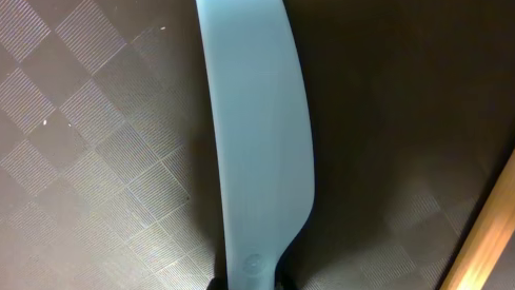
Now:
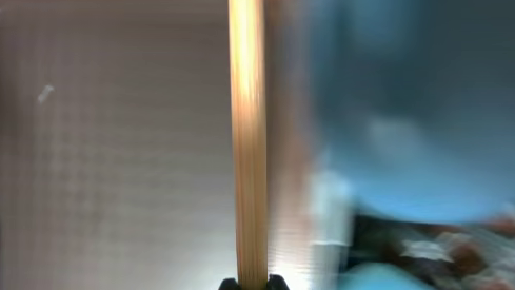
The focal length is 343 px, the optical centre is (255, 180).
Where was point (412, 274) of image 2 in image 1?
out of view
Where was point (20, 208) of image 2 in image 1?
out of view
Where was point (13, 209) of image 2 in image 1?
out of view
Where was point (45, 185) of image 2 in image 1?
out of view
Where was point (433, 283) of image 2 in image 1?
out of view
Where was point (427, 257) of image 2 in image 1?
out of view
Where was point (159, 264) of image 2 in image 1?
out of view
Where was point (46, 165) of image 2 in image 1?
out of view
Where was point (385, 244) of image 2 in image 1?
out of view
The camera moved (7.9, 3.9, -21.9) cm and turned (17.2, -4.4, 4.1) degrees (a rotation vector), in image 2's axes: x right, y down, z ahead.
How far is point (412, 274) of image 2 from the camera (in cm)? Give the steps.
Same point in image 1: out of view, so can't triangulate
Estimated depth ~ 26.5 cm
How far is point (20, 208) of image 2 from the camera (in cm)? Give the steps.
Same point in image 1: out of view, so can't triangulate
Estimated depth ~ 32.6 cm
